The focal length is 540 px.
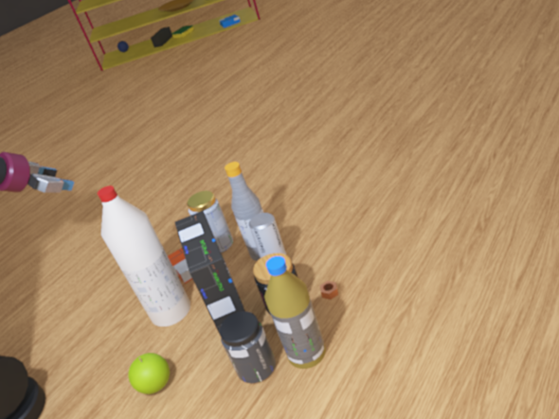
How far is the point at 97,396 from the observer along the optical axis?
0.982 m

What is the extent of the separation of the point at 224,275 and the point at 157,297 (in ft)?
0.702

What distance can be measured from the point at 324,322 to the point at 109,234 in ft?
1.385

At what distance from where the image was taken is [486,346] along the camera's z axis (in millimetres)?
857

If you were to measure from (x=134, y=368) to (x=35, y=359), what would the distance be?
308 mm

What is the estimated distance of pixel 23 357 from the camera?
44.18 inches

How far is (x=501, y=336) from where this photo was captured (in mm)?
866

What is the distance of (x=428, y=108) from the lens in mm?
1541

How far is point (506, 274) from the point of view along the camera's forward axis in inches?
38.14

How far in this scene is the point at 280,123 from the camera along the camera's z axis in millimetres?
1703

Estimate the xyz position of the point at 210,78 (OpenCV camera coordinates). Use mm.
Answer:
(-279, -534, 2198)

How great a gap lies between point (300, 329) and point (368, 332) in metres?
0.151

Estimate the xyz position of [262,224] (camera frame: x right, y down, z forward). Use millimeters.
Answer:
(-33, 30, 1054)

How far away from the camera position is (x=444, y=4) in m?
2.205
